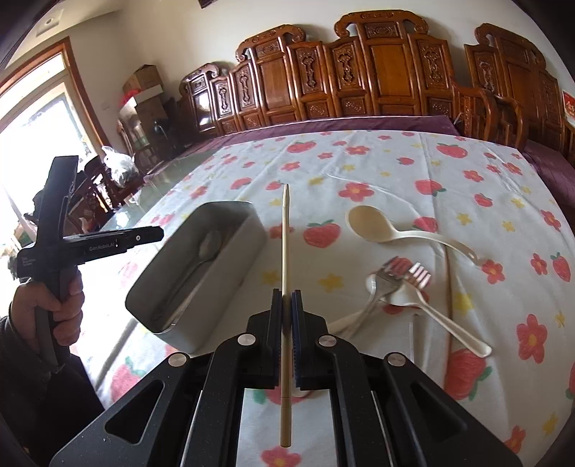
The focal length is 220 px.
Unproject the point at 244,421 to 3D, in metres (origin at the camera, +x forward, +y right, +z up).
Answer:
(0.147, -0.037, -0.160)

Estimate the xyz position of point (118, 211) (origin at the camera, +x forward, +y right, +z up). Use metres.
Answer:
(0.725, -0.703, 0.128)

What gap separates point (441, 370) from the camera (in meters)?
0.130

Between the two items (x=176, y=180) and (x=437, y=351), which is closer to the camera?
(x=437, y=351)

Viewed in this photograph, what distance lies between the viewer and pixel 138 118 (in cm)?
137.8

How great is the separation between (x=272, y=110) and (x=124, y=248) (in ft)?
4.511

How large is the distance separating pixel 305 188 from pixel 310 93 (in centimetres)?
103.6

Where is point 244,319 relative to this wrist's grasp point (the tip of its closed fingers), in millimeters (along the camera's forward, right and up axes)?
(101, -46, -48)

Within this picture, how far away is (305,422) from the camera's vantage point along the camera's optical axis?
5.41 inches

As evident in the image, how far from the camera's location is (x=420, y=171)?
0.332m

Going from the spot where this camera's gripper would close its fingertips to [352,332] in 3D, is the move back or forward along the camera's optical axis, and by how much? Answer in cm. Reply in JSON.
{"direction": "forward", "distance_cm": 5.7}

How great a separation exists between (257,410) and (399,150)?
505mm

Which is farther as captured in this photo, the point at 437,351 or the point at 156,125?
the point at 156,125

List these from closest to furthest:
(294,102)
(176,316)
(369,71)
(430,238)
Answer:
1. (430,238)
2. (176,316)
3. (369,71)
4. (294,102)

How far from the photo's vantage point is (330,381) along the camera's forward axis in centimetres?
6.6

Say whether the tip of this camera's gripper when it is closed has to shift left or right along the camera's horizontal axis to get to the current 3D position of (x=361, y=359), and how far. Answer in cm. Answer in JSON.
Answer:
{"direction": "right", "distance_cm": 2.5}

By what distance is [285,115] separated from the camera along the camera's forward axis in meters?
1.225

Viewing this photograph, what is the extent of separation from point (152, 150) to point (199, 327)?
184.4cm

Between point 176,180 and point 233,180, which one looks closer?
point 233,180

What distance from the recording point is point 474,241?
202 mm

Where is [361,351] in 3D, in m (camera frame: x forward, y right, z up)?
(0.171, 0.066, -0.096)

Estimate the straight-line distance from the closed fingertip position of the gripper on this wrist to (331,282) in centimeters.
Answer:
11.5

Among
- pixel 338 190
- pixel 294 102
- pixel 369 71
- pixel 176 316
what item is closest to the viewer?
pixel 176 316

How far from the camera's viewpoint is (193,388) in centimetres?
6.1

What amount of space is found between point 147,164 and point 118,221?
1165mm

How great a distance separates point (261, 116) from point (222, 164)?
90.4cm

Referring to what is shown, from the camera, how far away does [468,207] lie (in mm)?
241
